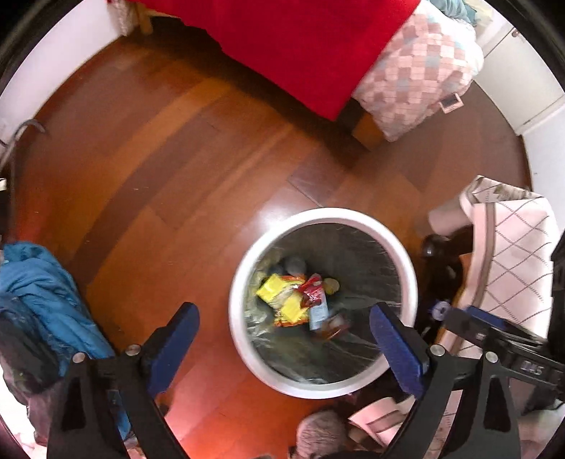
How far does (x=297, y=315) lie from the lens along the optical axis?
0.417 m

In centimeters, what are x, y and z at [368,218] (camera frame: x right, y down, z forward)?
(10.8, -1.4, 26.4)

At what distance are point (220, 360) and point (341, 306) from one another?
0.309 metres

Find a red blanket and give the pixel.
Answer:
[300, 44]

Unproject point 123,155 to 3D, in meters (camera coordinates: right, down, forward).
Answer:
(-0.483, -0.231, 0.515)

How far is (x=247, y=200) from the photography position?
0.536 metres

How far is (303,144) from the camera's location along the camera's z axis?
1.951ft

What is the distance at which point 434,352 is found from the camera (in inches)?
2.37

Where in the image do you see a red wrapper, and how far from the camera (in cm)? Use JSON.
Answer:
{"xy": [312, 290], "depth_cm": 40.5}

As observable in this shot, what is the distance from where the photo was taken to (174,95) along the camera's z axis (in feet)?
1.914

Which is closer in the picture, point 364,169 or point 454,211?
point 454,211

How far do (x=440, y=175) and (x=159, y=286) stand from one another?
99.0 cm

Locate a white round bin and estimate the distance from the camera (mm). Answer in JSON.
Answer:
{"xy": [325, 213], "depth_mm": 260}

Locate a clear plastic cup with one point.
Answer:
(296, 265)

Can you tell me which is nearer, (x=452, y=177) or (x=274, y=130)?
(x=274, y=130)

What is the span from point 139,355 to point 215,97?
73.7 centimetres

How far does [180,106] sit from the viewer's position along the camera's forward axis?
1.890 ft

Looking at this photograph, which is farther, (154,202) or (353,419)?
(154,202)

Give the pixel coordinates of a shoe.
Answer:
(321,434)

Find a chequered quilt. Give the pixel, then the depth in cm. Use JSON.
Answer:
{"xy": [418, 80], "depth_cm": 28.8}

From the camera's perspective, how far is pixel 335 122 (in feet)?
2.077

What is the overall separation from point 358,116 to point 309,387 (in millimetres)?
655

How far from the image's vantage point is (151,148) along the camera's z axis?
0.532m
